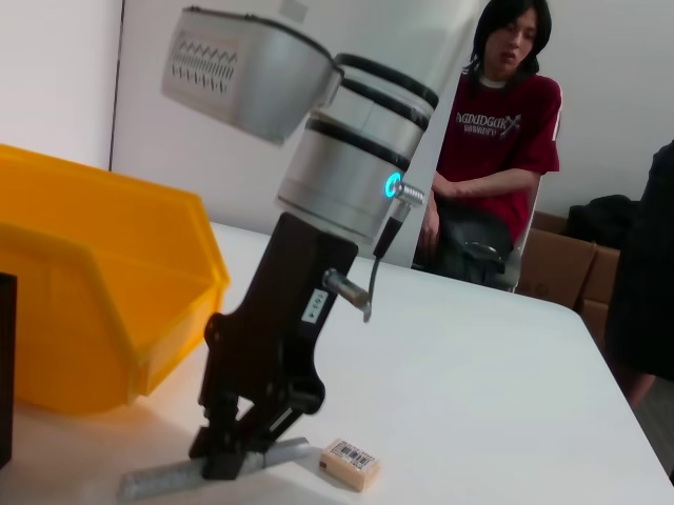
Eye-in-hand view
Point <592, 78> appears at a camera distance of 8.8 ft.
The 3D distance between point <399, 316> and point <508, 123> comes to 5.1 ft.
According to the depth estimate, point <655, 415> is 8.2 ft from the camera.
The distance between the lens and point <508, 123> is 6.7 ft.
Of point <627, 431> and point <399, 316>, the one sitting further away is point <399, 316>.
